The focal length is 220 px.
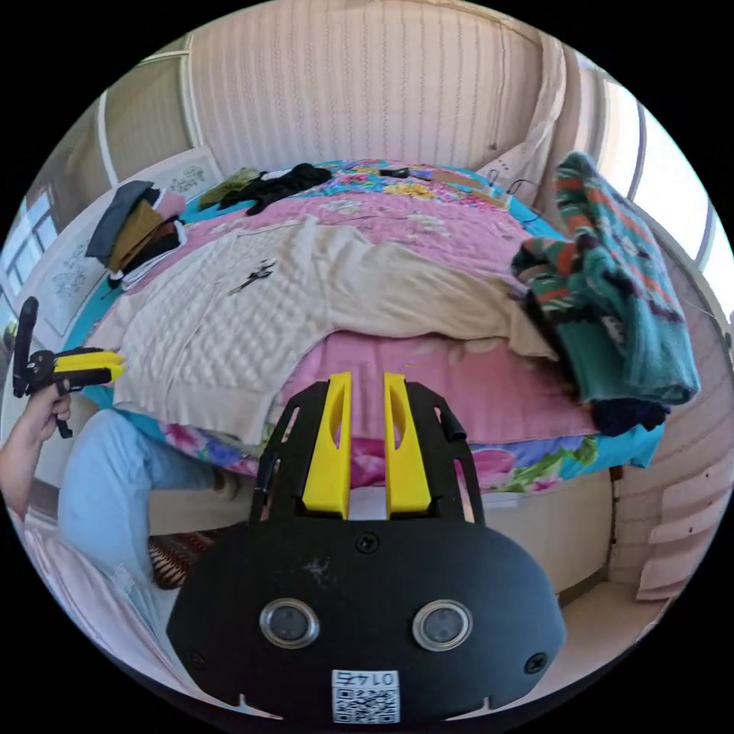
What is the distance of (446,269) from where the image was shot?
13.93 inches

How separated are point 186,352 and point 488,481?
0.494 metres

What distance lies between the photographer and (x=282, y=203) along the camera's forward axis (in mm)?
606

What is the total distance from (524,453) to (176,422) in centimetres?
50.4

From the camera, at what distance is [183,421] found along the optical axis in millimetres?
251

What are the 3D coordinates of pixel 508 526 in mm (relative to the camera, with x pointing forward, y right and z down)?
(601, 534, 575)

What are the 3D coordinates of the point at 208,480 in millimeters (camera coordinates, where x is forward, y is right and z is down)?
(593, -574, 374)

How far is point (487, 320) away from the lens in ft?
0.990

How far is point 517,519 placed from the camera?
0.609 m

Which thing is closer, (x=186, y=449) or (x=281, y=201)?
(x=186, y=449)

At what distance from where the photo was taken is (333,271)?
1.114 ft

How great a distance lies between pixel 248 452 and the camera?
273mm

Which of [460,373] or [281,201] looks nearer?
[460,373]

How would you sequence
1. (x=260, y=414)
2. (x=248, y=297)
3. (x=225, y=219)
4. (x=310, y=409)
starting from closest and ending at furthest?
(x=310, y=409)
(x=260, y=414)
(x=248, y=297)
(x=225, y=219)

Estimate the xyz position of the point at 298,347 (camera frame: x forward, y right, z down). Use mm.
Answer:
(264, -89, -36)

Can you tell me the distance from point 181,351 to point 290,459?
36.0 cm

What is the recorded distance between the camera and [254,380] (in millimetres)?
249

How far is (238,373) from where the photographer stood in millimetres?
256

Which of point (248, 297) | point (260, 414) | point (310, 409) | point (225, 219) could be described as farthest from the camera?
point (225, 219)

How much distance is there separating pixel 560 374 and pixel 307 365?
0.365m

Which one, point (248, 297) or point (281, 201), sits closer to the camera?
point (248, 297)

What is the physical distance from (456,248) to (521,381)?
1.150ft

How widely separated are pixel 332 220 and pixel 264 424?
21.07 inches
